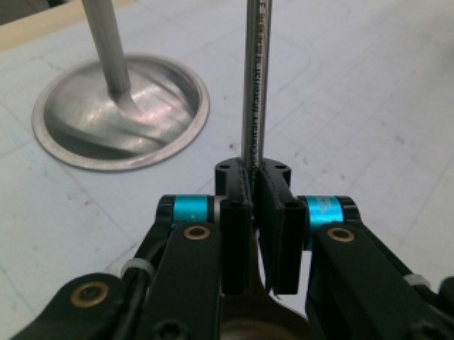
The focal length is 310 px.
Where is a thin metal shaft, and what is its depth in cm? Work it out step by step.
Location: (108, 36)
Opposite edges: (97, 49), (120, 43)
Apparent size = sqrt((120 - 97)^2 + (49 - 43)^2) = 24 px
Real size: about 1.7 cm
Depth = focal length * real size / apparent size = 310 * 1.7 / 24 = 22.0 cm
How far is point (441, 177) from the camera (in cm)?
24.2
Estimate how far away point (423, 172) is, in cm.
24.5
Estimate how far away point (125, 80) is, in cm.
25.2
